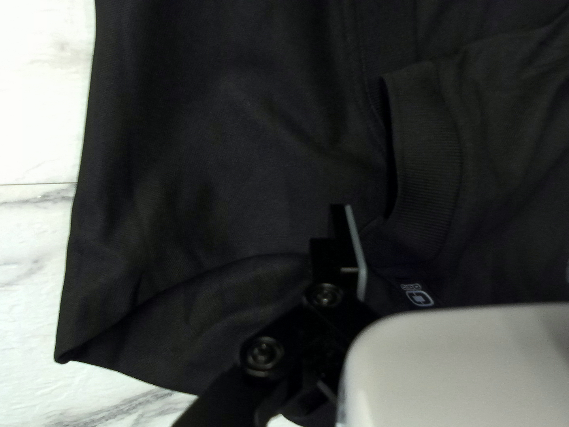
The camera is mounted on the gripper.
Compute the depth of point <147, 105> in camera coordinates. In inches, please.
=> Estimated at 6.7in.
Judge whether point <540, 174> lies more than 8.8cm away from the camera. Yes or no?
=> yes
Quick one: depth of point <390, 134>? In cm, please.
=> About 19.9cm from the camera.
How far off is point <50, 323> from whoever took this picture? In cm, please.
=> It's roughly 20.8cm from the lens.
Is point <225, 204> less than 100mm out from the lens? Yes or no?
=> no
